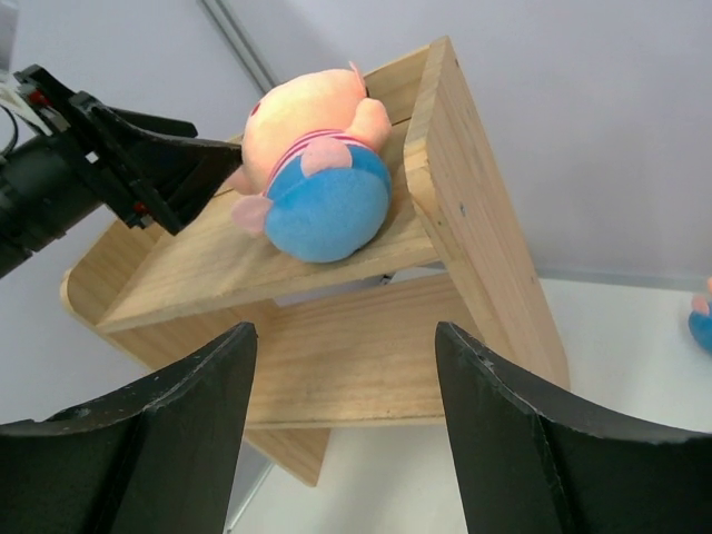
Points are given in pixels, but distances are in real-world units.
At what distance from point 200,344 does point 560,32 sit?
0.558 m

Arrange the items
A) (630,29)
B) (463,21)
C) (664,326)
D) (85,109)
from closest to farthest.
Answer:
(85,109)
(630,29)
(463,21)
(664,326)

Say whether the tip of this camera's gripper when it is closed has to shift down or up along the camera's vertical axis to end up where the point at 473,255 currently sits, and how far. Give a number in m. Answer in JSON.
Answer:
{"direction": "up", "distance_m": 0.030}

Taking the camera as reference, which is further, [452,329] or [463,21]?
[463,21]

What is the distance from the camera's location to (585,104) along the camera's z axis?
1.701ft

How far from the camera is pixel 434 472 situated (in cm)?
61.0

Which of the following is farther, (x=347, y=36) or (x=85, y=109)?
(x=347, y=36)

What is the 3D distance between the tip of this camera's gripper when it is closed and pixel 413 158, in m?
0.134

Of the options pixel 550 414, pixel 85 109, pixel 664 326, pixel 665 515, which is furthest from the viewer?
pixel 664 326

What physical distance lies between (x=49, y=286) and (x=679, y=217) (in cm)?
83.0

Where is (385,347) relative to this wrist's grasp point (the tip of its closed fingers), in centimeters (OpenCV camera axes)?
(3.9, 7.2, 37.4)

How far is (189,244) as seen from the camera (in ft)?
1.531

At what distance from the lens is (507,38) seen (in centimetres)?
50.9

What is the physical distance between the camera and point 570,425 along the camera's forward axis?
2.61 inches

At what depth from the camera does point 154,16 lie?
2.100 ft

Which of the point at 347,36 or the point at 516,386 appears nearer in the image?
the point at 516,386

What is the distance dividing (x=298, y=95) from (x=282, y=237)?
0.347 feet

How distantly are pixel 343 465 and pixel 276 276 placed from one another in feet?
1.550

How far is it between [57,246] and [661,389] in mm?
799

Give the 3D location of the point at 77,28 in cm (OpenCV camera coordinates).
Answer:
(-37.0, -32.2, 57.3)

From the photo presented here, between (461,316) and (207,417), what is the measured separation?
1.403 ft

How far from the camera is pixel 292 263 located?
333 mm

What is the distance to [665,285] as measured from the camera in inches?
24.94

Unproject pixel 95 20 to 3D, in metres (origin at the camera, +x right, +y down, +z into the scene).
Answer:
(-0.355, -0.341, 0.587)

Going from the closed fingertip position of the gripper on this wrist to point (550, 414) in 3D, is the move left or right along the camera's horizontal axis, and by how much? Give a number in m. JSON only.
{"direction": "right", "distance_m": 0.037}

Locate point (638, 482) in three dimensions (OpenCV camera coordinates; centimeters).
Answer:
(3.3, 2.5, 5.0)

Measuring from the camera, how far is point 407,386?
0.466 meters
